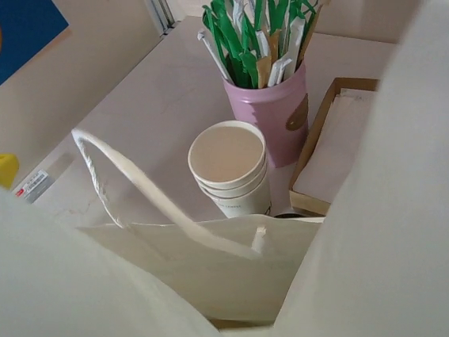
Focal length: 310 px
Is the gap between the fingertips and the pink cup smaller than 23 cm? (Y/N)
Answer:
N
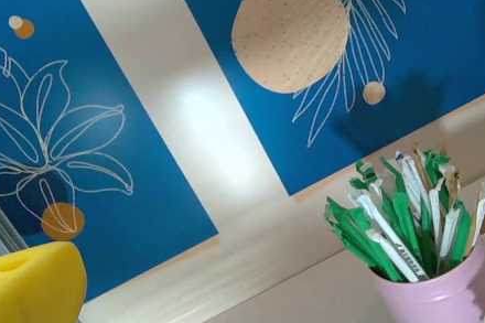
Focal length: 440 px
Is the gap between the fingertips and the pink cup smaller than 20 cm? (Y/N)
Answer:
N
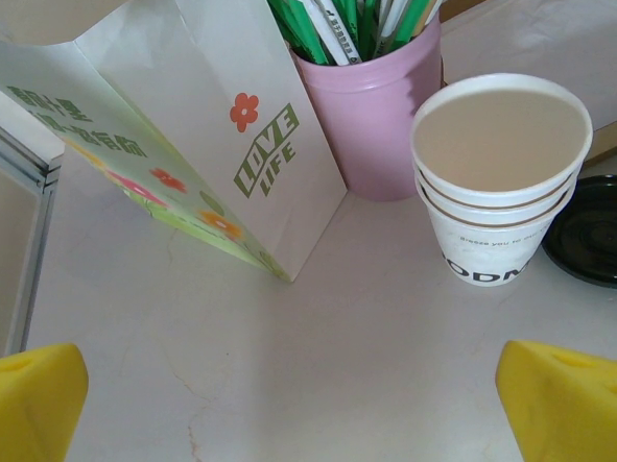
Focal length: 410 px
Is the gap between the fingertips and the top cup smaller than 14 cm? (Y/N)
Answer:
N
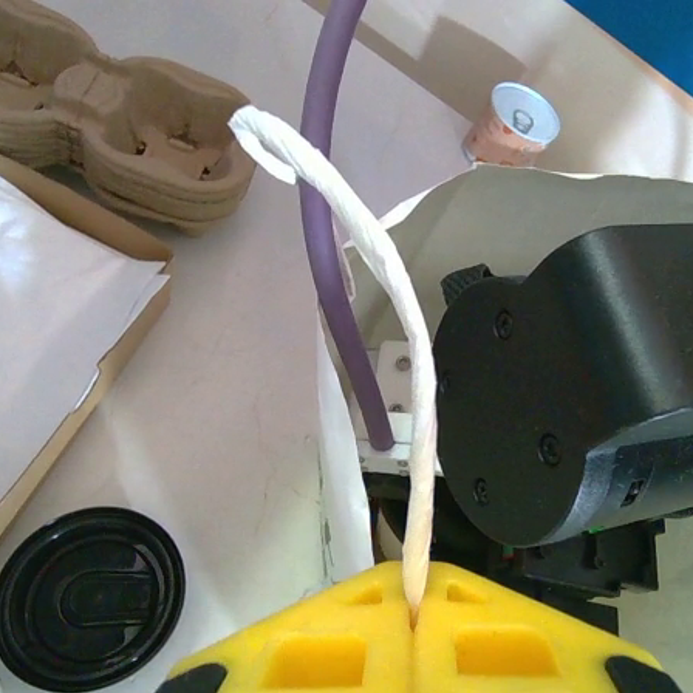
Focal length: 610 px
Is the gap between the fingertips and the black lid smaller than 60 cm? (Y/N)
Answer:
Y
